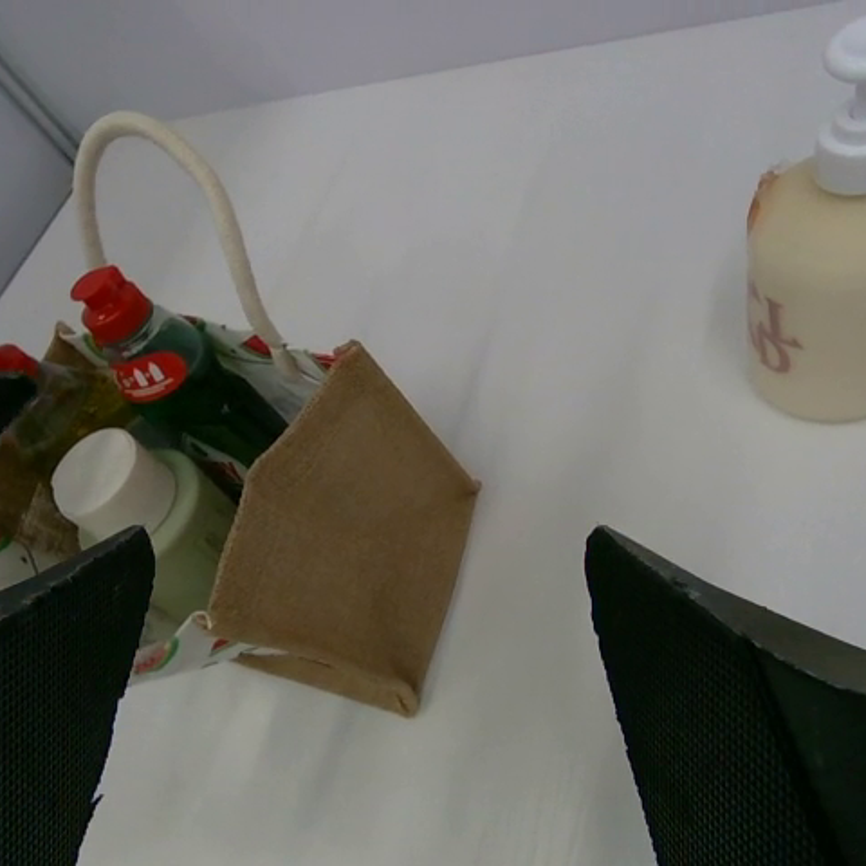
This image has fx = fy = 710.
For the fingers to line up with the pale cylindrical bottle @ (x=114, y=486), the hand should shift 11.7 cm left.
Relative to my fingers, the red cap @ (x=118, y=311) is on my left.
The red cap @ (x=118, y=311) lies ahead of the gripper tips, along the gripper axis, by 16.7 cm.
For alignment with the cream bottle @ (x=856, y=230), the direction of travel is right.
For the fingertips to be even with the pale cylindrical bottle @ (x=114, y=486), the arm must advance 10.7 cm.
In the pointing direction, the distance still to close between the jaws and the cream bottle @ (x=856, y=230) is 15.2 cm.
